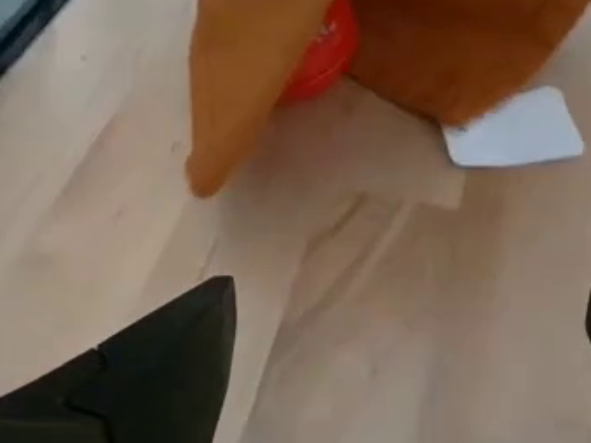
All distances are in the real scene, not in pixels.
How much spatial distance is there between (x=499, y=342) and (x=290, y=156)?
3.83 inches

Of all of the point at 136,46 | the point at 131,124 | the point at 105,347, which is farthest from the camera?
the point at 136,46

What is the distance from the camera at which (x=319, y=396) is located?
159 millimetres

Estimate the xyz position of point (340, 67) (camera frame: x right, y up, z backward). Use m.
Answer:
(0.017, 0.057, -0.208)

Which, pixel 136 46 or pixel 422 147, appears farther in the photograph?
pixel 136 46

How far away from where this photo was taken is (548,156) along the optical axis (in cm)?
19.5

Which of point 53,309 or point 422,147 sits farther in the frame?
point 422,147

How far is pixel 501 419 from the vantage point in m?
0.150

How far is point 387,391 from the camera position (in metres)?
0.158

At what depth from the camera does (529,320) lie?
0.164 metres

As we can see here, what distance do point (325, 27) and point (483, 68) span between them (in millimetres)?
62

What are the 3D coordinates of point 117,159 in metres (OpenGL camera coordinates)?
(-0.064, 0.023, -0.216)

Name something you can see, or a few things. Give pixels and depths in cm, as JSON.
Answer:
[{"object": "white card", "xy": [515, 131], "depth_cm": 20.2}]

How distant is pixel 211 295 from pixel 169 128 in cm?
13.8

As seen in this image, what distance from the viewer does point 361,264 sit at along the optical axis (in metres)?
0.181

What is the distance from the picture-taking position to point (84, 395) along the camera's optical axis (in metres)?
0.066

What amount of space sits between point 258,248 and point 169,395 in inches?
4.39

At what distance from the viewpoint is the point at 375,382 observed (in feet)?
0.523
